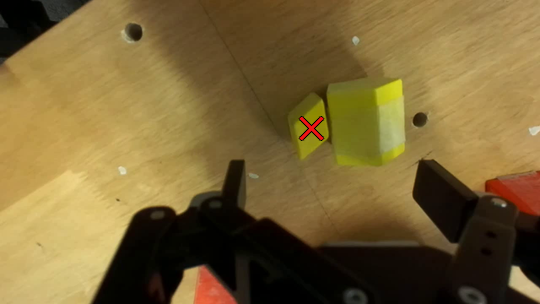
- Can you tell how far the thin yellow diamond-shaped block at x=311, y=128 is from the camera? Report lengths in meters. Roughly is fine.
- 0.17 m
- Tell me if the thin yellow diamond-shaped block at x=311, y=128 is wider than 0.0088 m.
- yes
